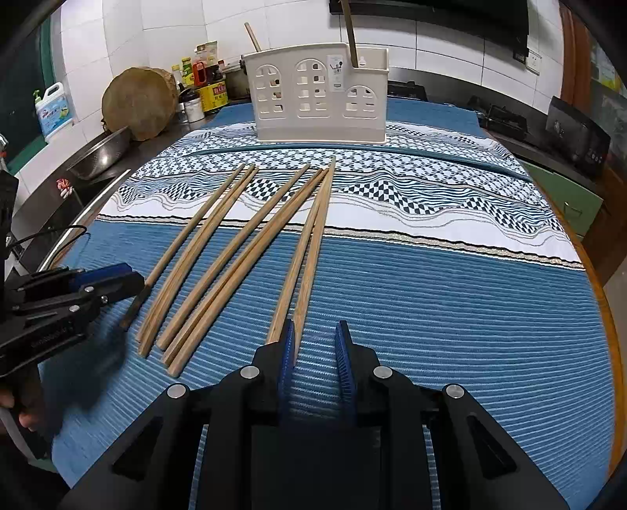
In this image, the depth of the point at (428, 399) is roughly 0.062 metres.
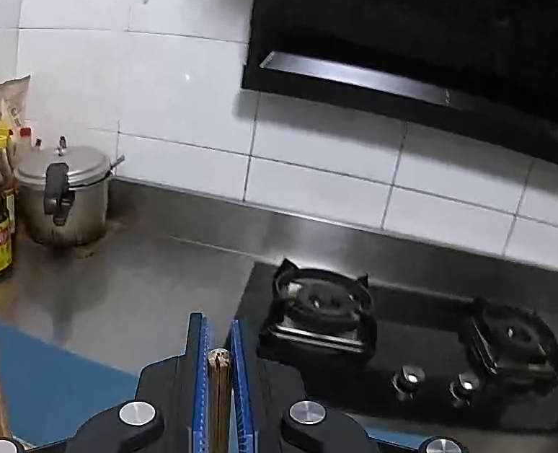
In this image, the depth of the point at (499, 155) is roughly 0.926 metres.
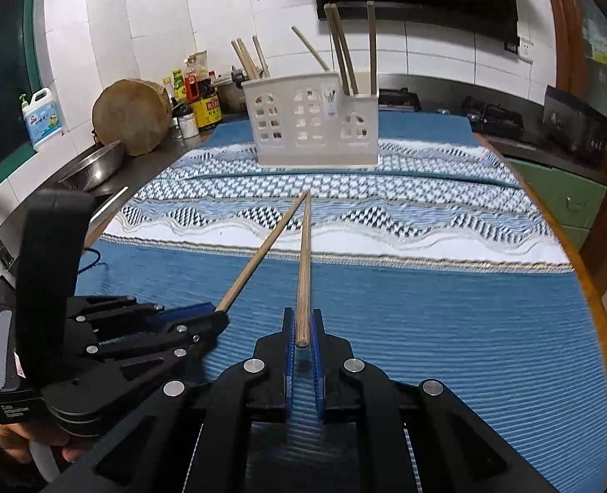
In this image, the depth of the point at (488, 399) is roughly 0.117 metres.
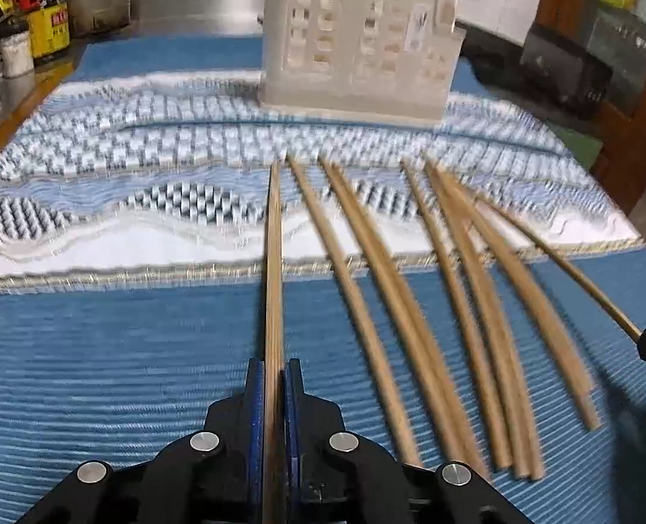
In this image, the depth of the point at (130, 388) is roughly 0.127 metres.
